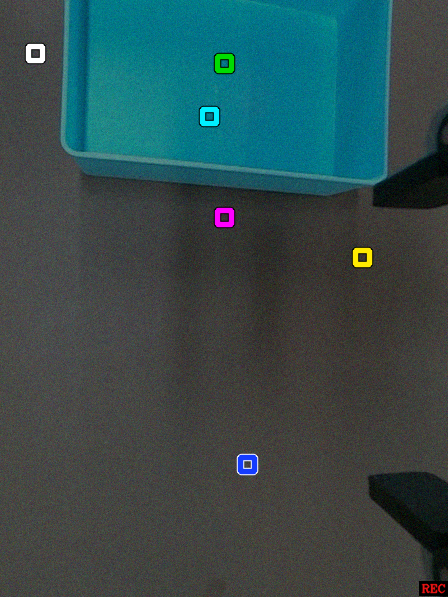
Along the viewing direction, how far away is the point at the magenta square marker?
52.8 cm

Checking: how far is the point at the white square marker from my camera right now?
47.7 cm

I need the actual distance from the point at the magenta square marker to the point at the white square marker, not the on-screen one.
26.4 cm

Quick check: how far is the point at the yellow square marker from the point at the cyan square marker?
25.2 cm

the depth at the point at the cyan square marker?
52.1 cm

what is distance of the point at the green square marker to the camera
52.5 cm

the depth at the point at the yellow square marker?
57.1 cm

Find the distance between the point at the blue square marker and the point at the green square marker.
47.1 cm

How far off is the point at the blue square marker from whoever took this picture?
53.7 cm

